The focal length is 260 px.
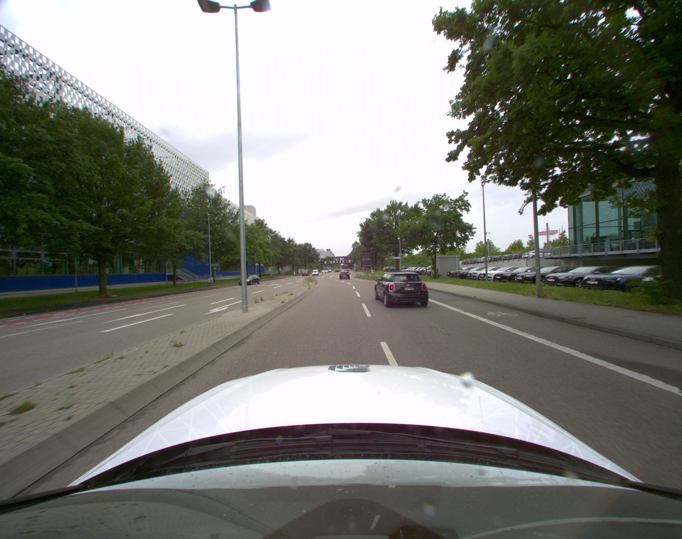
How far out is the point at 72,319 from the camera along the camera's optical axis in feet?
37.1

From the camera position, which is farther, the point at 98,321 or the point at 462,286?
the point at 462,286

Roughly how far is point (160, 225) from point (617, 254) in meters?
45.3

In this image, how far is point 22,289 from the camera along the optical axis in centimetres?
2928

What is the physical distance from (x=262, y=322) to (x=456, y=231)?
22.9 meters

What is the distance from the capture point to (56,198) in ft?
62.0

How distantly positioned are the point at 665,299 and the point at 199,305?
18.0 metres

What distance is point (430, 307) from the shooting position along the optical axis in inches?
379

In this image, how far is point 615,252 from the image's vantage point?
25.1 m

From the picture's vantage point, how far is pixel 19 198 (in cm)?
1459

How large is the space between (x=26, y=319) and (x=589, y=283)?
27.6 m

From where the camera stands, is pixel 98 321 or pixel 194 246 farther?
pixel 194 246

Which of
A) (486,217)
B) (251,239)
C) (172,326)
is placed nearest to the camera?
(172,326)

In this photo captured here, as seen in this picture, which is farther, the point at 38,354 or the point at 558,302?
the point at 558,302

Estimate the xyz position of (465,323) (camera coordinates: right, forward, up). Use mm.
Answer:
(3265, 6978, -1491)

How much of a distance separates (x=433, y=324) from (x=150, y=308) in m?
14.4

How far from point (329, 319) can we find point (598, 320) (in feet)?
22.8

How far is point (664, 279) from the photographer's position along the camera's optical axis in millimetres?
7474

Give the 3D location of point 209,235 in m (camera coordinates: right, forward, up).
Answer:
(-19.63, 36.67, 4.57)

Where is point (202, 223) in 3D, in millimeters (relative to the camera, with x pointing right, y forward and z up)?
(-26481, 47344, 8187)

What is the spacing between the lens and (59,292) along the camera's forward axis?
28387mm

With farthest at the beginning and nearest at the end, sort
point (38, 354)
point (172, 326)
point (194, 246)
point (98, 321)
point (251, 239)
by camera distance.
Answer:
point (251, 239) > point (194, 246) > point (98, 321) > point (172, 326) > point (38, 354)

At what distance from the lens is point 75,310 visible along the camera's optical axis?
626 inches
